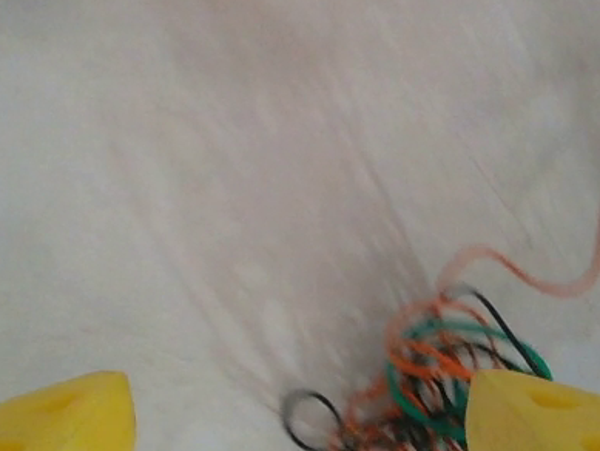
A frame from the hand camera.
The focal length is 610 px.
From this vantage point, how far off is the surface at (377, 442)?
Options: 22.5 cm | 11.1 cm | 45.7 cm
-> 22.5 cm
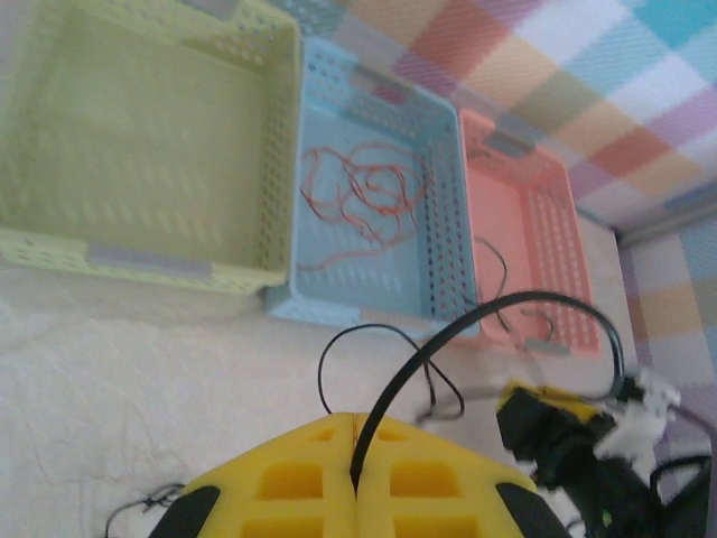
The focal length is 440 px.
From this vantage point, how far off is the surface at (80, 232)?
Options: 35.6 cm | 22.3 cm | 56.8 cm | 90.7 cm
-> 35.6 cm
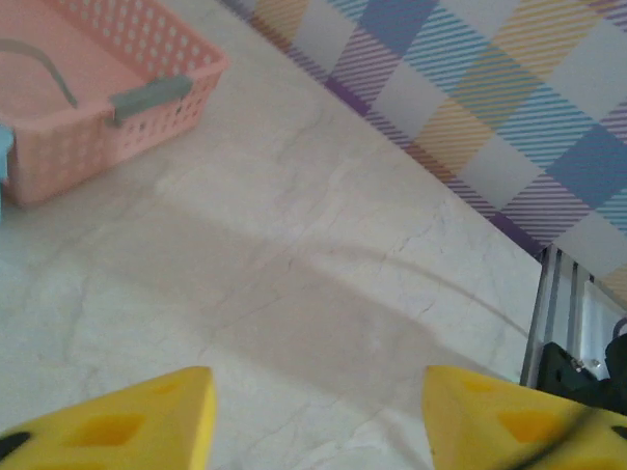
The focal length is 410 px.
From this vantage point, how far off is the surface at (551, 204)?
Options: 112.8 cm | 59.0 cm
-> 59.0 cm
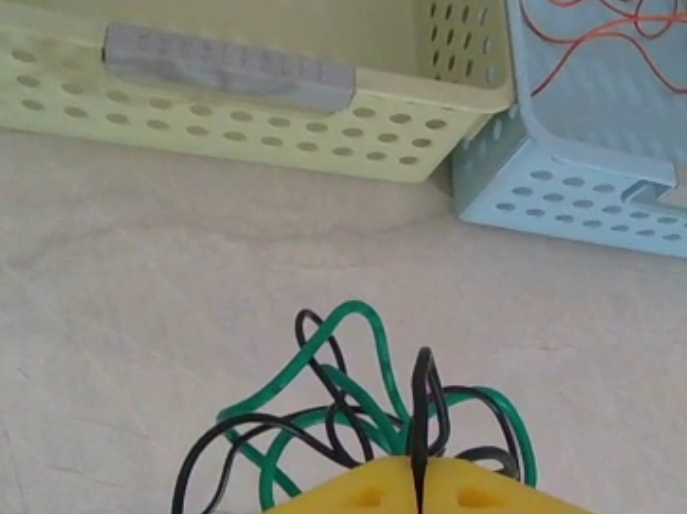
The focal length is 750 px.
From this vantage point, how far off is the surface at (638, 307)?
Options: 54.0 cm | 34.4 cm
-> 34.4 cm
